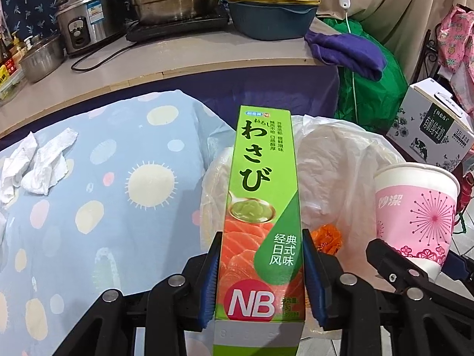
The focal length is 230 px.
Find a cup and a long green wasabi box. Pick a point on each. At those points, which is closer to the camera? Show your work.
Cup: at (417, 196), depth ≈ 13.7 cm
Long green wasabi box: at (259, 310), depth ≈ 8.5 cm
Compare the depths: 8.5 < 13.7
Closer to the camera: long green wasabi box
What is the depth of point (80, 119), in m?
0.326
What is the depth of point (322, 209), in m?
0.395
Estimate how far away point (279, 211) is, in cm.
11.5
